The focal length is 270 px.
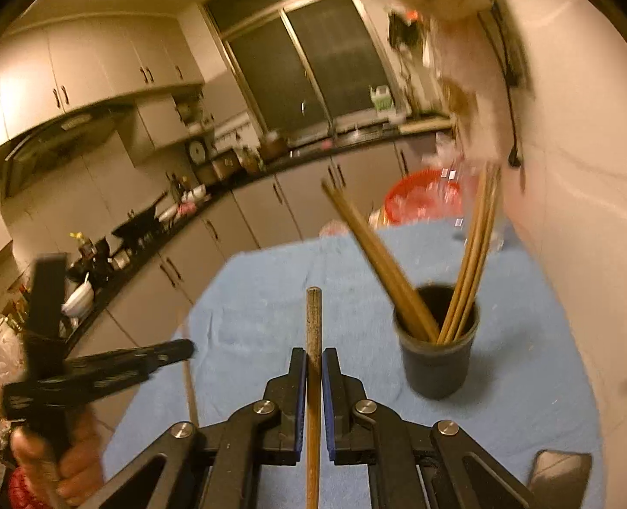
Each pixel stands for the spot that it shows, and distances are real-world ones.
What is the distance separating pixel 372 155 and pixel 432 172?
586 mm

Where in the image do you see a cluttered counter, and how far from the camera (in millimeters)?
[142,236], 1303 millimeters

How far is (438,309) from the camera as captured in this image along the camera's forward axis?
24.2cm

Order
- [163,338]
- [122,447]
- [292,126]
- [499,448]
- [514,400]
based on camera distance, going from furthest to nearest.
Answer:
[292,126] → [163,338] → [122,447] → [514,400] → [499,448]

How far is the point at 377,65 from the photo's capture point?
1562 mm

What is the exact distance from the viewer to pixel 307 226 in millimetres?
1739

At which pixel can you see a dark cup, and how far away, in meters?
(438, 353), 0.186 meters

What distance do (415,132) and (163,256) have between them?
1410 millimetres

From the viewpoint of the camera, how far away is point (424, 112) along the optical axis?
1.544 metres

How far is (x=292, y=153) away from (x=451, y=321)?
1.877 m

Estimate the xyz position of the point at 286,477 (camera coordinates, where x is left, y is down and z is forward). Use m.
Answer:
(0.027, 0.228, 0.202)

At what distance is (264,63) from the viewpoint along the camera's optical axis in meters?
1.709

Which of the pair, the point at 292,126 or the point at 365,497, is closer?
the point at 365,497

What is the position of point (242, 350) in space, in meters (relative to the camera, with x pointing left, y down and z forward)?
(0.115, 0.153, 0.397)

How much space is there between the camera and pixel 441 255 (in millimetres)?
434

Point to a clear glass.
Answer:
[459,197]

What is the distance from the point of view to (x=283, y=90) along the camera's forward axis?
182.3cm

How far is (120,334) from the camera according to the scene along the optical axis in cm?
85.9

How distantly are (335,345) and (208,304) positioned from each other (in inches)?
13.40

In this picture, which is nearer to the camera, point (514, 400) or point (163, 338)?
point (514, 400)
